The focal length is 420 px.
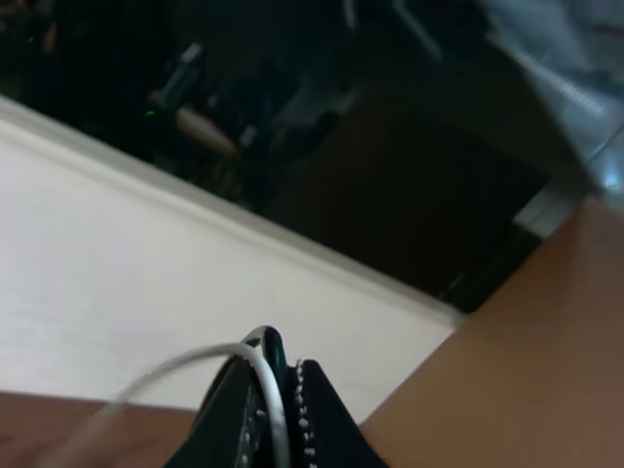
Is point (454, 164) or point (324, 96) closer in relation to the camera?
point (324, 96)

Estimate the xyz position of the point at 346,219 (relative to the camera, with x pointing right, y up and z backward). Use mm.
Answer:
(59, 26, -753)

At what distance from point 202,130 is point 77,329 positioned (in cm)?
32.3

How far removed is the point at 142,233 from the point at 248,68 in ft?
0.83

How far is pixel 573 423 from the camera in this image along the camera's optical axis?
32.44 inches

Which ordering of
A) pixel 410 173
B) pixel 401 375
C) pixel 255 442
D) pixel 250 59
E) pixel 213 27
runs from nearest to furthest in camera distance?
pixel 255 442
pixel 213 27
pixel 250 59
pixel 410 173
pixel 401 375

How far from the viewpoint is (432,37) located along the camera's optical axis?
64.4cm

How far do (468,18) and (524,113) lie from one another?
0.26 metres

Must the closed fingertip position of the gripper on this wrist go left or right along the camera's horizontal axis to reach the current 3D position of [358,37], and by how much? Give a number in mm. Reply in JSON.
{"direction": "right", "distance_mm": 71}

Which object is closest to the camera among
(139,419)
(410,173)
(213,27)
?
(213,27)

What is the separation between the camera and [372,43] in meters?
0.60

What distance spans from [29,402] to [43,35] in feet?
1.60

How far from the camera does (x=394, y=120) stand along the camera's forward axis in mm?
690

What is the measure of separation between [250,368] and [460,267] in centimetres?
97.6

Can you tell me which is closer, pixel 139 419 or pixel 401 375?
pixel 139 419

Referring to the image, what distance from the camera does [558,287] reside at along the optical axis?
0.92 m

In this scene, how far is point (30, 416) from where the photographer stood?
554 mm

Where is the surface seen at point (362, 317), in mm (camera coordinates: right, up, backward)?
(98, -167, -850)

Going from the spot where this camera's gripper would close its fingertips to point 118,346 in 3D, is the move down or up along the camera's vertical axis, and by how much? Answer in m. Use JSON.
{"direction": "down", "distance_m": 0.134}

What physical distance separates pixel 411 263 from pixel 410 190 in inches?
7.17

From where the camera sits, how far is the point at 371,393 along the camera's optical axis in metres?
1.03

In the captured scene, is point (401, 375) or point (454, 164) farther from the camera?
point (401, 375)

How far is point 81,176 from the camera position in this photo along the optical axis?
0.45 metres

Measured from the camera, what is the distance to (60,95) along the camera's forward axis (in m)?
0.45

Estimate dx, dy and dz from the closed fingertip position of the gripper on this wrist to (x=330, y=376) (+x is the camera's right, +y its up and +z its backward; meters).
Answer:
(0.047, -0.272, -0.819)

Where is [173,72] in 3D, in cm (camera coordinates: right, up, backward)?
(-16.7, 19.5, -49.7)

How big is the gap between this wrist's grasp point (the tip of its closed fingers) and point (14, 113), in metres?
0.46
